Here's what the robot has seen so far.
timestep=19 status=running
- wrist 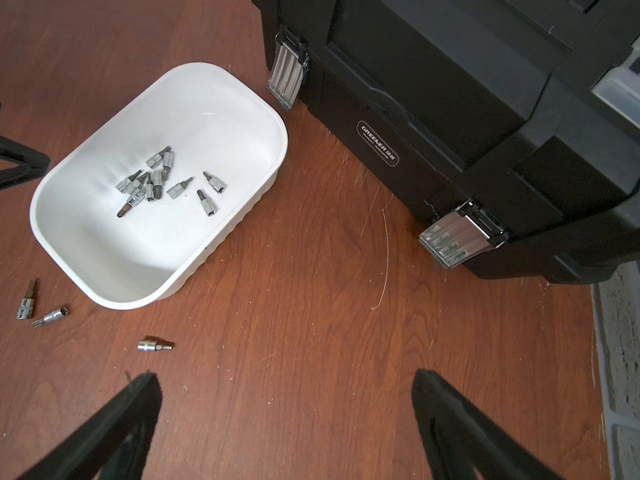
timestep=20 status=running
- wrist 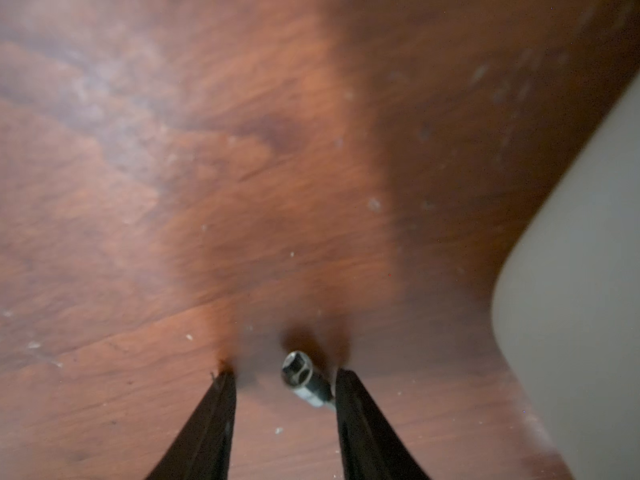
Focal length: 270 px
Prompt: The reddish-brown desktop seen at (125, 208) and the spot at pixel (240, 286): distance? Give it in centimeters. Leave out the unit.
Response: 3.0

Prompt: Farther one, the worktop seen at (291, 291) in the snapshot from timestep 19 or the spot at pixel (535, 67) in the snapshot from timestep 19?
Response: worktop seen at (291, 291) in the snapshot from timestep 19

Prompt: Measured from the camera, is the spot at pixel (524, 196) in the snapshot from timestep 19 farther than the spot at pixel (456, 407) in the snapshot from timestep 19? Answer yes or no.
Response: yes

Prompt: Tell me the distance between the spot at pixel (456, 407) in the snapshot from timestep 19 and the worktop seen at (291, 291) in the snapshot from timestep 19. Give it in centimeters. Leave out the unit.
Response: 23.1

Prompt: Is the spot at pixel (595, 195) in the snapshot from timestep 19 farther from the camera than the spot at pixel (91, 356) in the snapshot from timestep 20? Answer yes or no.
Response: yes

